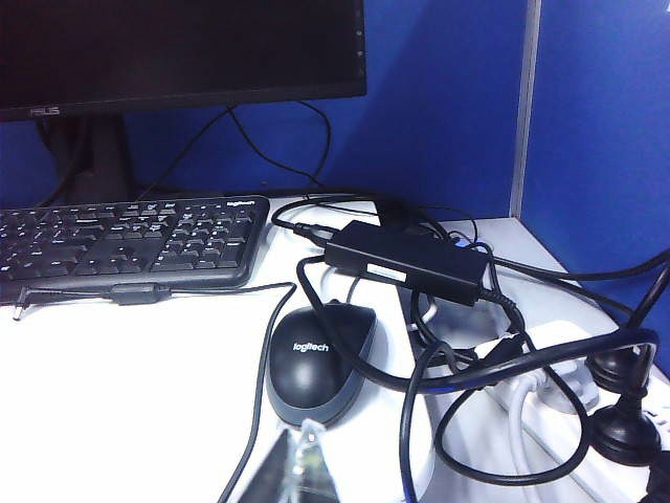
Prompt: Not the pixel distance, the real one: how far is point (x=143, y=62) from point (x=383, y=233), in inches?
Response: 10.6 in

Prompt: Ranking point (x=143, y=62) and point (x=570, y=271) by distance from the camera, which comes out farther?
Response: point (x=570, y=271)

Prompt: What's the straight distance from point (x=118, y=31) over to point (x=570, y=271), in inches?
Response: 19.7 in

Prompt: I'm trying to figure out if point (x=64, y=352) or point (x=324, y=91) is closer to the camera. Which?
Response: point (x=64, y=352)

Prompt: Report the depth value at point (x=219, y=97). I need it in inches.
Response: 17.9 in

